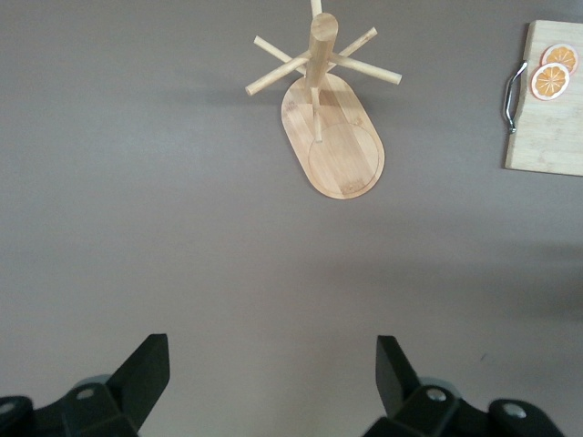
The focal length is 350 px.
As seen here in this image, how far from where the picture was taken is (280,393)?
66.8cm

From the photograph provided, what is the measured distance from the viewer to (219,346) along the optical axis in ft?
2.146

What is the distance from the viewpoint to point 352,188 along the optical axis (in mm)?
605

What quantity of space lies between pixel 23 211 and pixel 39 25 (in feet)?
1.030

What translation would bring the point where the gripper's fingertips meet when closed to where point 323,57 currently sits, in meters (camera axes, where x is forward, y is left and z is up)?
(0.193, -0.040, 0.229)

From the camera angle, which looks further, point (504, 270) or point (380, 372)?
point (504, 270)

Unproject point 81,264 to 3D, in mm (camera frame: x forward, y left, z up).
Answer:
(632, 384, -76)

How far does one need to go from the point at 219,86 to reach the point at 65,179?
12.45 inches

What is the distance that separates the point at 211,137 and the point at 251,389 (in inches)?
18.53

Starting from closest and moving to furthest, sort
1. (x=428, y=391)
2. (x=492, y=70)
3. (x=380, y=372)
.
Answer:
(x=428, y=391) < (x=380, y=372) < (x=492, y=70)

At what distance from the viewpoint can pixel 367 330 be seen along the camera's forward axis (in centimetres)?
65.1

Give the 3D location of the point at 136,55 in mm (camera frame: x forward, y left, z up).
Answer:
(583, 264, 277)

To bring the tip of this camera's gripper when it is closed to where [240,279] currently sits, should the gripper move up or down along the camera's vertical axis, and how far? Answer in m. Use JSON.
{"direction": "down", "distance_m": 0.041}

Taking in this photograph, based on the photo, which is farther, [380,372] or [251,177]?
[251,177]

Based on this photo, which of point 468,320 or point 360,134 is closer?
point 360,134

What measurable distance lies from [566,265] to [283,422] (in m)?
0.601

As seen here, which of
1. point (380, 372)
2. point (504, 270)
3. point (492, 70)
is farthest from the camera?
point (504, 270)

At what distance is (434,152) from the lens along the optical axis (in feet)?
1.993

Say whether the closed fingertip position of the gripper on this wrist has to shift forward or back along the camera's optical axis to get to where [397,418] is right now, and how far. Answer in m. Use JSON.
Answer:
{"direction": "back", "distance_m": 0.071}

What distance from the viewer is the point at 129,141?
60.2 centimetres

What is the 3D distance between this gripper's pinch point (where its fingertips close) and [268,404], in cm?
58.3

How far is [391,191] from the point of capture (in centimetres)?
61.6

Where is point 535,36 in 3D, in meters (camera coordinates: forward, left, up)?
(0.568, -0.390, 0.301)

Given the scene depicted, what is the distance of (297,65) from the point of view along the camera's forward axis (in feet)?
1.172

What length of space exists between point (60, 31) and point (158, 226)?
35.6 cm

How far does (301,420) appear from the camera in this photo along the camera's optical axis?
67.6cm

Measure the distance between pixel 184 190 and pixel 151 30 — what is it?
0.880ft
